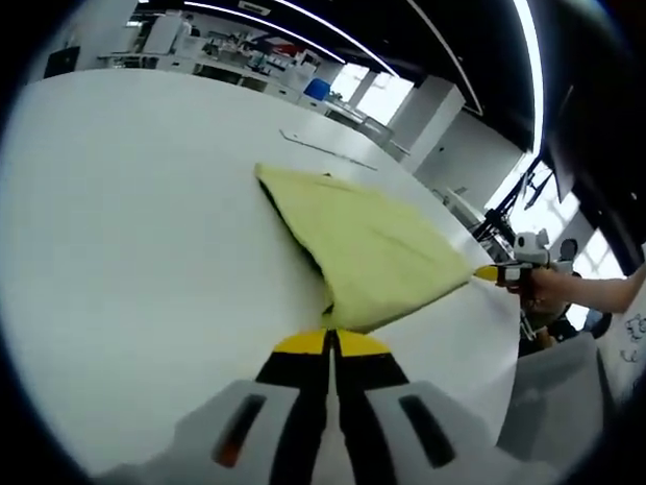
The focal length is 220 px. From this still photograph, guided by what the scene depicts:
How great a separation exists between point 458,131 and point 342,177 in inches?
219.62

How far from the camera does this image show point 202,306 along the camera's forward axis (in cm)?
10.8

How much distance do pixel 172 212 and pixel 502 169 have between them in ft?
18.009

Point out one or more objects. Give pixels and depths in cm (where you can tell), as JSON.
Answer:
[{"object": "wide white bench", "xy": [132, 234]}, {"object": "pale yellow-green folded cloth garment", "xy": [367, 256], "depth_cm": 22.0}]

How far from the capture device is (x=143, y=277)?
0.096 meters

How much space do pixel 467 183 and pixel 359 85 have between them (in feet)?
14.465

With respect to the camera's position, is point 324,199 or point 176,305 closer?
point 176,305

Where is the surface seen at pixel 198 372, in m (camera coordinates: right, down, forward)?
(-0.061, 0.064, 0.081)

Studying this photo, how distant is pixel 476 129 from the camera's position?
3777mm

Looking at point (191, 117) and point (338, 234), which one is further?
point (191, 117)

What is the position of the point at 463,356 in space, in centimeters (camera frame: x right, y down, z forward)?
(15.5, 12.8, 18.4)

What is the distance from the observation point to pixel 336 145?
22.12 inches

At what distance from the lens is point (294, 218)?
0.201 meters

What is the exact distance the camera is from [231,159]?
239 mm

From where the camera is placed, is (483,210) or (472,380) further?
(483,210)

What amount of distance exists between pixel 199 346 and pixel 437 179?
554.2 centimetres

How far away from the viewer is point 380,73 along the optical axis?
16.644 feet

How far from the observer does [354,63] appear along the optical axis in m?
5.480
